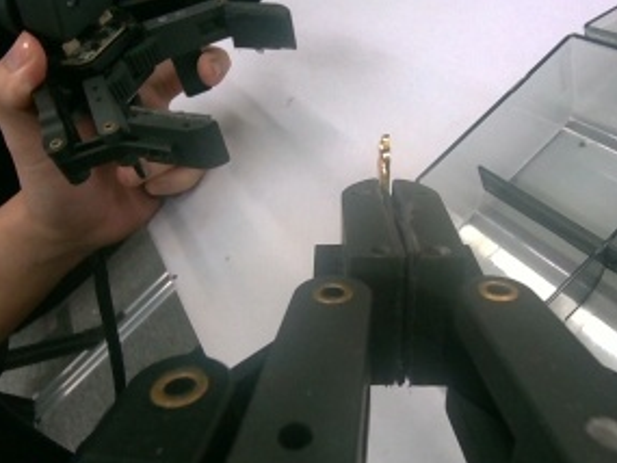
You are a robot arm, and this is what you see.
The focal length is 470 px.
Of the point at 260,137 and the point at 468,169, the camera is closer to the point at 468,169.
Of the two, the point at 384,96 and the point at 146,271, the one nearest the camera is the point at 384,96.
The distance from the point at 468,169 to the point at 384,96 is 10.6 cm.
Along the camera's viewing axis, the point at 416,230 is 8.9 cm out.
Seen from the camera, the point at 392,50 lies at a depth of 29.4 cm.
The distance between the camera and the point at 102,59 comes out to 23.5 cm.
